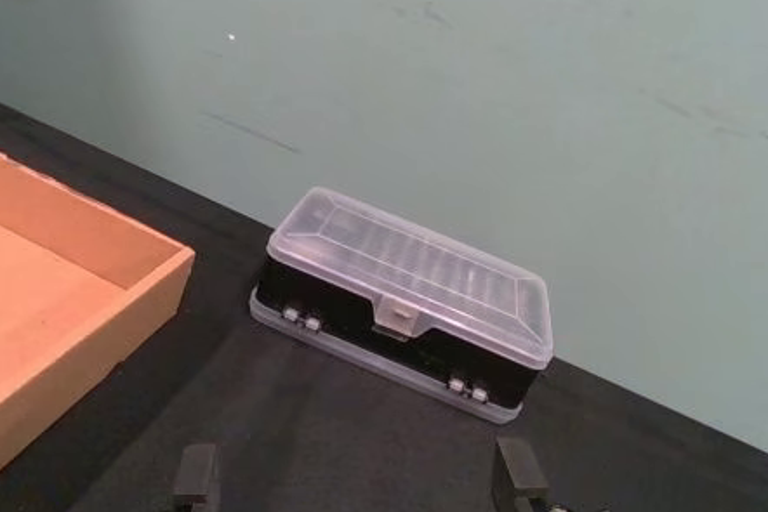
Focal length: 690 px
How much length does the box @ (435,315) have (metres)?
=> 0.151 m
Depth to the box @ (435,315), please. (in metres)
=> 0.344 m
